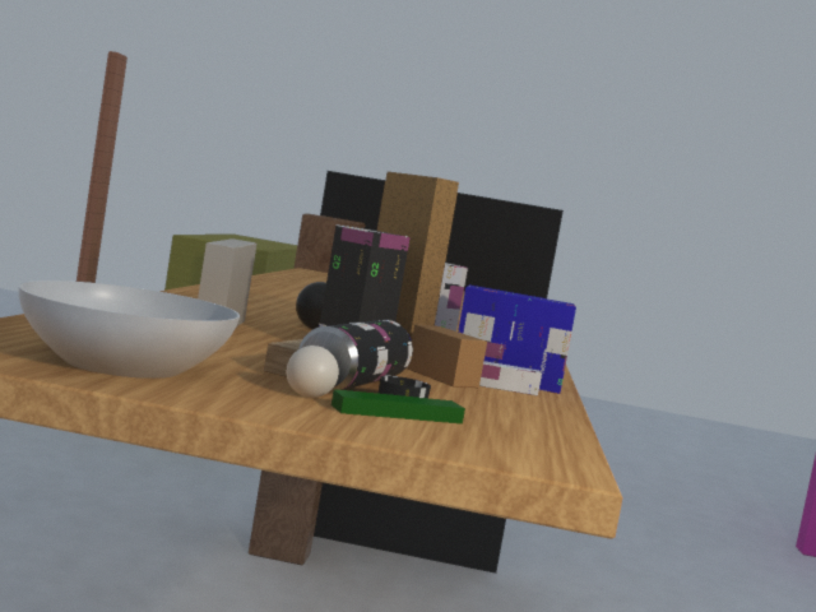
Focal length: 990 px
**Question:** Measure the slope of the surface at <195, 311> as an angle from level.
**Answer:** 71°

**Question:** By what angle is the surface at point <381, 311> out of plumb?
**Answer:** 0°

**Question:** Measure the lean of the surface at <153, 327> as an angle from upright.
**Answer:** 13°

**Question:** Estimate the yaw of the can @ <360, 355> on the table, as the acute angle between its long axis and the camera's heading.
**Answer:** 20°

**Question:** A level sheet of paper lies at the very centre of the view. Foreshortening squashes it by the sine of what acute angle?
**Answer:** 5°

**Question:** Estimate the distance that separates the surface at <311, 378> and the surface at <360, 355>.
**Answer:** 2 inches

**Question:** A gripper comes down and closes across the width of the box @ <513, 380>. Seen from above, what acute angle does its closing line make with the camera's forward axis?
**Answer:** 0°

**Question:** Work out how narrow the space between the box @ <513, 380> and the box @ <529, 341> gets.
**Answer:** 1 inch

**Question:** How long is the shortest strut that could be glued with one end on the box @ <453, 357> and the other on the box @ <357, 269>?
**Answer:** 1 inch

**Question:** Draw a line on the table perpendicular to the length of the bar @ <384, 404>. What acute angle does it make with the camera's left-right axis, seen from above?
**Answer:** 68°

